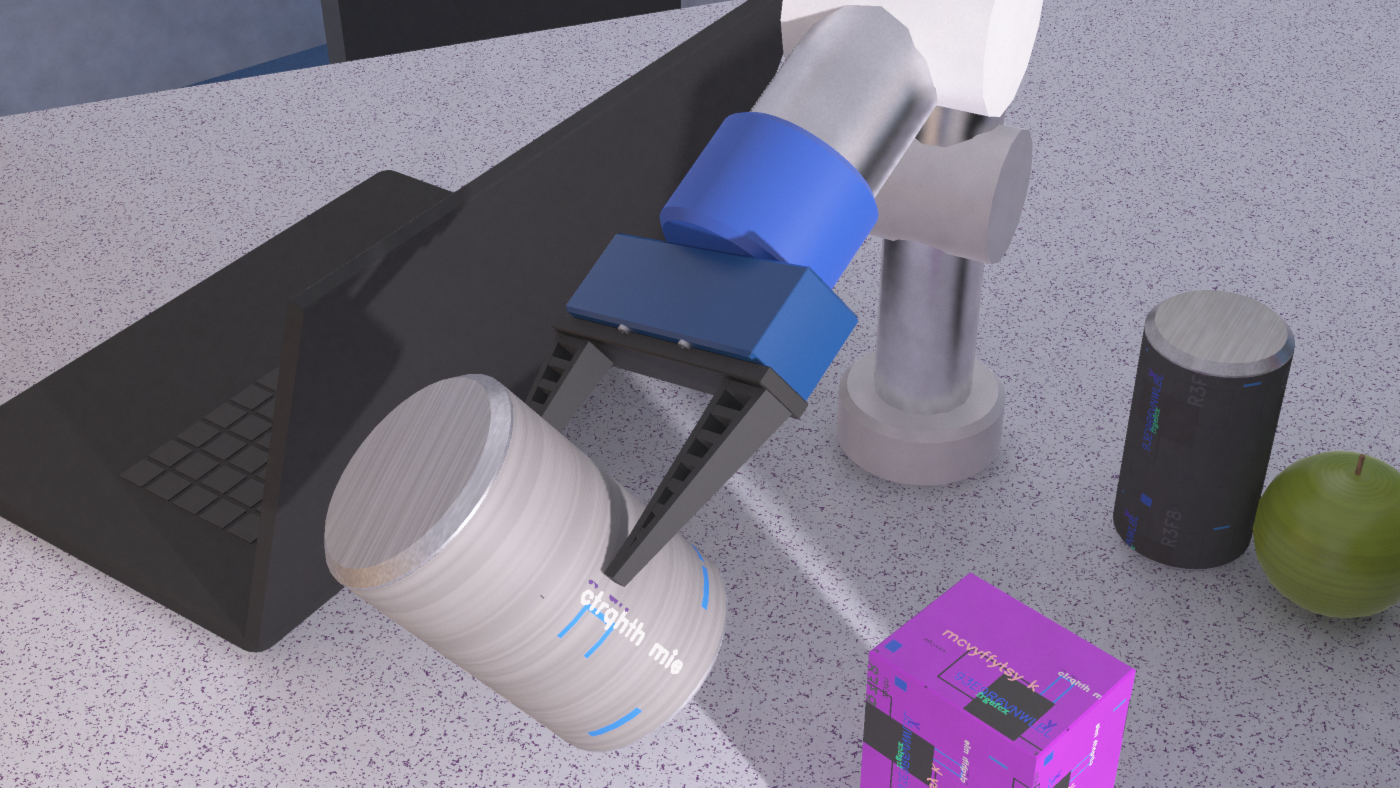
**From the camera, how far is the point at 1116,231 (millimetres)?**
1113 mm

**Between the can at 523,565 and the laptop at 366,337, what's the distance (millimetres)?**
233 mm

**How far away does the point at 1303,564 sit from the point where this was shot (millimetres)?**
807 mm

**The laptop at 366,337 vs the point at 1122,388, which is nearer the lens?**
the laptop at 366,337

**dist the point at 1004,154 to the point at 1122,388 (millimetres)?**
216 mm

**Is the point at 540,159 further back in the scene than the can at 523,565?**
yes

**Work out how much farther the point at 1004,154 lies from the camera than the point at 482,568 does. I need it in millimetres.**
311 mm

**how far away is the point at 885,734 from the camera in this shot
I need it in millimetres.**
661 mm

